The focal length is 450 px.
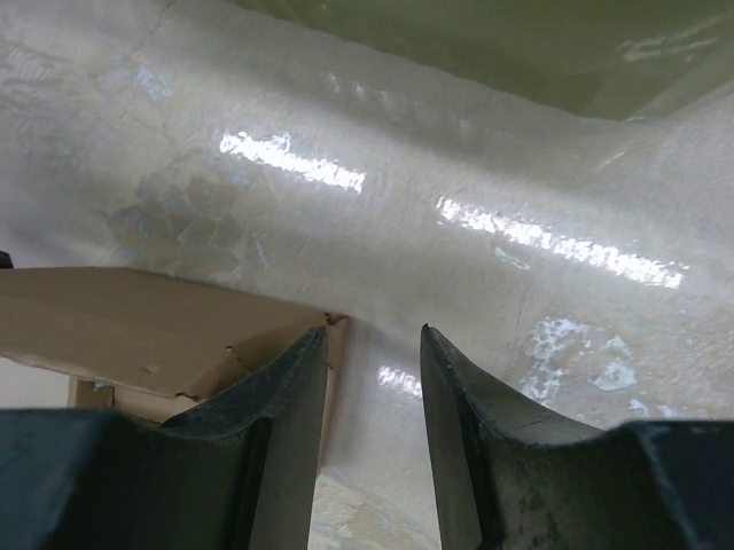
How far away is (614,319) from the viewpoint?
19.7 cm

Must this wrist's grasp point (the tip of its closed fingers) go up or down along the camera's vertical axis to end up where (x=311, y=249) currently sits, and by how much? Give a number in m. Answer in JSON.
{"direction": "up", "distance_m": 0.034}

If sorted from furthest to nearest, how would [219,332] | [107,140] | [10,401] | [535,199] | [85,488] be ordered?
[10,401] → [107,140] → [535,199] → [219,332] → [85,488]

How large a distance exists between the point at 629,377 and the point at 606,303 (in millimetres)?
34

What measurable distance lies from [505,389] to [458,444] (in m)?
0.019

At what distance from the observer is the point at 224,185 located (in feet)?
0.765

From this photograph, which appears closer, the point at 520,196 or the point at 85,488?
the point at 85,488

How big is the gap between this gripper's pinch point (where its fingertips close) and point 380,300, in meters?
0.070

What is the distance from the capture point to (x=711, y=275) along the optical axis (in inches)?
7.42

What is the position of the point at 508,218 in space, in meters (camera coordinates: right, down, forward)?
(0.060, -0.029, 0.204)

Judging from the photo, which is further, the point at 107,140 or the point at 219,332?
the point at 107,140

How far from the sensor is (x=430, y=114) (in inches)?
8.23

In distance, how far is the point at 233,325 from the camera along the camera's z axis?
18.8 cm

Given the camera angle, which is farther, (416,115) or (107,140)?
(107,140)

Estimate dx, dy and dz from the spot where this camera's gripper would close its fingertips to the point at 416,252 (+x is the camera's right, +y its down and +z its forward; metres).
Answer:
(0.021, -0.032, 0.065)

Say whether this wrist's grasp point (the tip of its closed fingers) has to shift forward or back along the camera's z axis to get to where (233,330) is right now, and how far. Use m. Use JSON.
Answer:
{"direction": "forward", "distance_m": 0.034}

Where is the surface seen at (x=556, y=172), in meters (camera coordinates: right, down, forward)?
(0.080, -0.049, 0.199)

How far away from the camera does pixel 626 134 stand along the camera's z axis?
19.2 cm

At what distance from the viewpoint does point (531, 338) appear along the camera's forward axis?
20.5cm

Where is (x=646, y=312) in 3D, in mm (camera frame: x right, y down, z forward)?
(117, 13, 195)

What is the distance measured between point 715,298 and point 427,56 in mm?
165

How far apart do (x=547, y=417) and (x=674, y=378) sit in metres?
0.157

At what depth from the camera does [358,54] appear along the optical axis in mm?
214

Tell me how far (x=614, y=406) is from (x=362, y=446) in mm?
119

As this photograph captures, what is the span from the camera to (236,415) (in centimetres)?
7.6

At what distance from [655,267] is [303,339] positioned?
15.6 cm

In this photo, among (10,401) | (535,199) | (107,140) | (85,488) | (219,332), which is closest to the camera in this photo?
(85,488)
